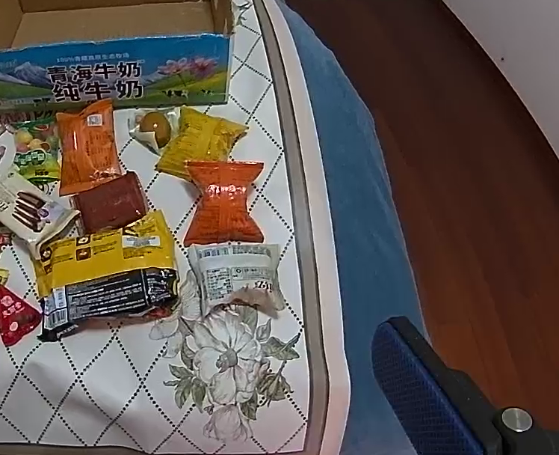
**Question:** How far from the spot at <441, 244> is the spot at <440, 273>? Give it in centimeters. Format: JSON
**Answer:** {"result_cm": 10}

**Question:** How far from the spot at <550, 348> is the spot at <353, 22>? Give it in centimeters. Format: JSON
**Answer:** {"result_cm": 161}

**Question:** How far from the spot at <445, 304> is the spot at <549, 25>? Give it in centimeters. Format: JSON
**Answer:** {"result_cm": 121}

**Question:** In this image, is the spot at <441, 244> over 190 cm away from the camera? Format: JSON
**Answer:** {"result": false}

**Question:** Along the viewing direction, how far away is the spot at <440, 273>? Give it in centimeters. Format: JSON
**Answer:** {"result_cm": 137}

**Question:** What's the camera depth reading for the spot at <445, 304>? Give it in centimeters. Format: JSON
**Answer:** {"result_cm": 132}

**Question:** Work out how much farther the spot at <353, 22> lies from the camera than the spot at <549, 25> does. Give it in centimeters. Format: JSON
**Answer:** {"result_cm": 48}

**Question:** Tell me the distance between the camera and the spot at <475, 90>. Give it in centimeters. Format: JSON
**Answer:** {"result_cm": 187}

